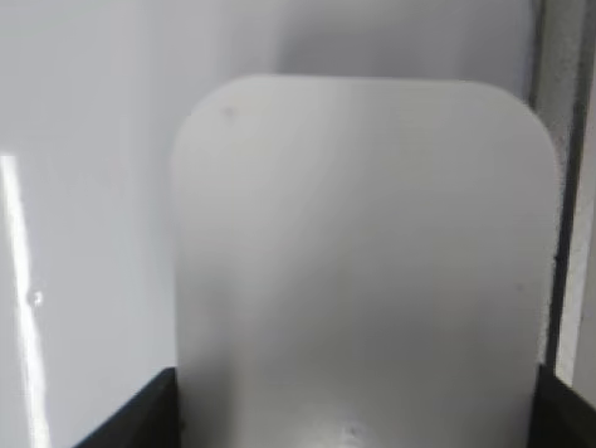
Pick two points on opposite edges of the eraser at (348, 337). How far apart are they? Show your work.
Actual span ≈ 5.9 cm
Endpoints: (179, 337), (538, 337)
Span in the image = 538 - 179 = 359 px
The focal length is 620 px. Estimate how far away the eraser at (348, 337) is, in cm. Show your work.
Distance = focal length * actual span / span in the image = 620 * 5.9 / 359 = 10.2 cm
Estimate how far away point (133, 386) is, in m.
0.18
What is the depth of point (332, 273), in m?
0.10
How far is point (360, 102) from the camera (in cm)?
9.3
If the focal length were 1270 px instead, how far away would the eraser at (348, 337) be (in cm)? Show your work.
Distance = focal length * actual span / span in the image = 1270 * 5.9 / 359 = 20.9 cm
